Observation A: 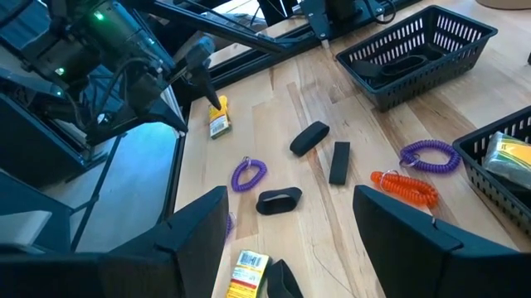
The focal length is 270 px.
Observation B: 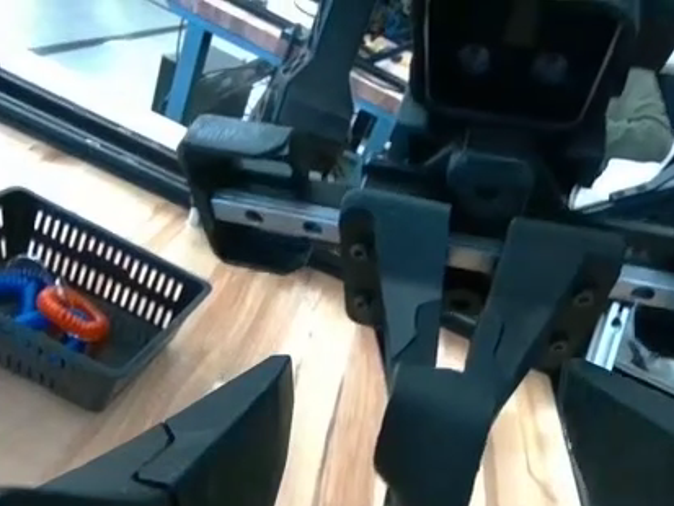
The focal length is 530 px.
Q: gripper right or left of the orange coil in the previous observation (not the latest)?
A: left
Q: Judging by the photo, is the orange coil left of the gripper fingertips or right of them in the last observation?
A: left
